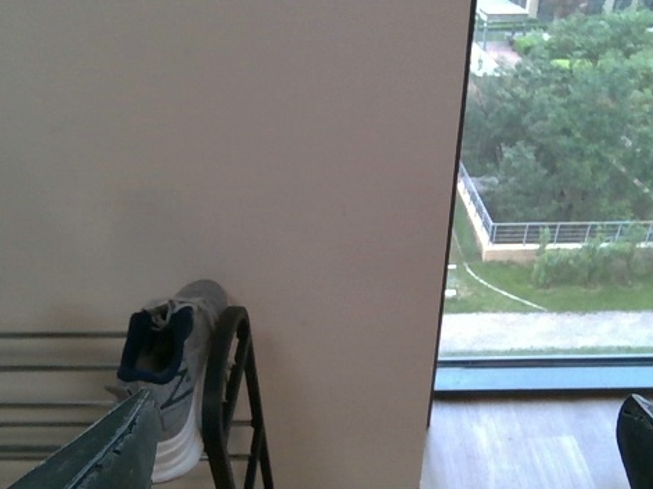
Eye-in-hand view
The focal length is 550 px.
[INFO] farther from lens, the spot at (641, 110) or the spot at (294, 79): the spot at (641, 110)
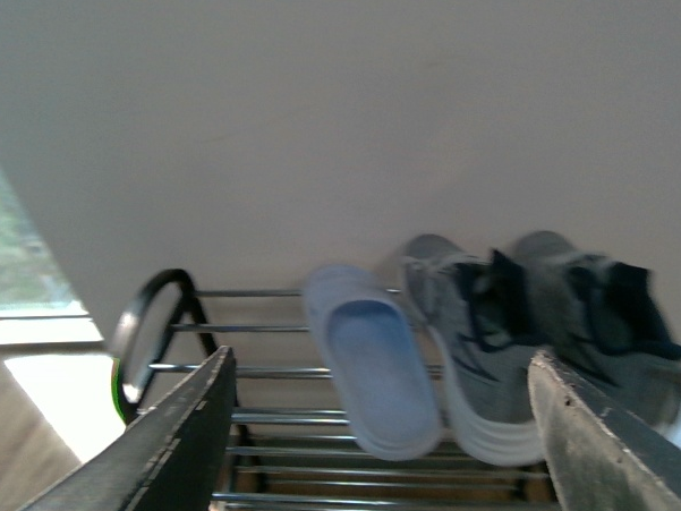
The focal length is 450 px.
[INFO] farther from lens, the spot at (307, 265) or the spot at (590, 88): the spot at (307, 265)
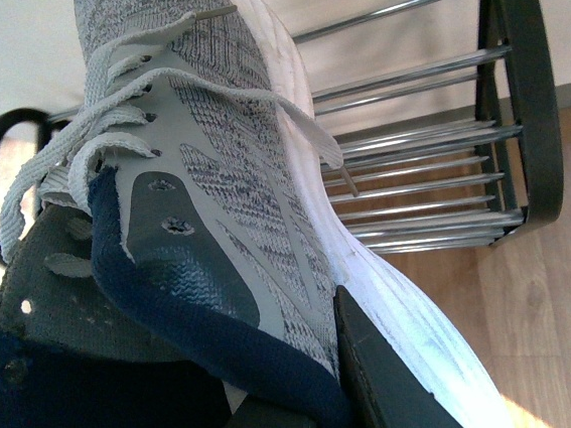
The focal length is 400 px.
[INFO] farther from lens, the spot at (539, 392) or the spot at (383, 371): the spot at (539, 392)
